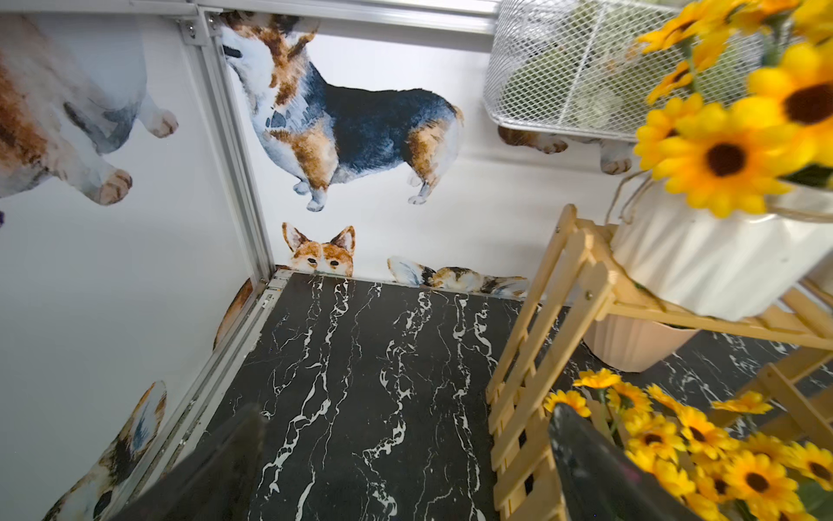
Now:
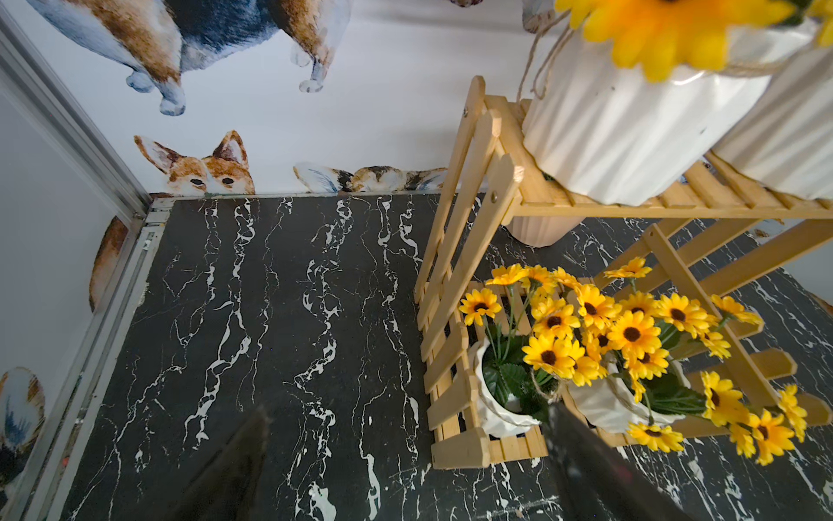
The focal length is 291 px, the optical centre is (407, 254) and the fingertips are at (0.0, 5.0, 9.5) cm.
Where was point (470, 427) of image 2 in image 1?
out of view
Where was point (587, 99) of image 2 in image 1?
[671, 227]
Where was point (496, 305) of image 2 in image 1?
[585, 409]
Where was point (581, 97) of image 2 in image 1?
[665, 225]
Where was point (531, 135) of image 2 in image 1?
[620, 250]
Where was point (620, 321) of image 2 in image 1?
[738, 461]
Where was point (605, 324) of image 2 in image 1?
[719, 456]
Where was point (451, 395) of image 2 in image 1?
[528, 508]
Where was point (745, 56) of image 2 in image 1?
[809, 207]
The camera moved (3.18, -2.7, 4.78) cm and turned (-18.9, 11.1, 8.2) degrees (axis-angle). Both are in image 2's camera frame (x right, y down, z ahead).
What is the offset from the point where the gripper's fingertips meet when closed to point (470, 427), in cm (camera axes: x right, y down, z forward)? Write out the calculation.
In image 1: out of view, so can't triangulate
Estimated depth ≈ 22.2 cm
Right of the camera ≈ 4.8 cm
Down from the camera ≈ 12.3 cm
From the fingertips = (right, down, depth) − fingertips = (4.8, 12.3, 22.2) − (0.0, 5.0, 9.5) = (4.8, 7.3, 12.7) cm
Is that point where the fingertips would close? no
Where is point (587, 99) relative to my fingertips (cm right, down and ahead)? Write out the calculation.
In image 1: (671, 227)
Lens distortion: small
Corrected for the turn = (671, 227) rotated by (18.9, -11.1, -8.2) degrees = (590, 101)
Parallax in x = 590 − 587 = 3 px, too small to triangulate
Estimated depth ≈ 13.6 cm
Right of the camera ≈ 8.4 cm
Down from the camera ≈ -6.8 cm
From the fingertips = (right, down, depth) − fingertips = (8.4, -6.8, 13.6) − (0.0, 5.0, 9.5) = (8.4, -11.8, 4.1) cm
Is that point where the fingertips would close? no
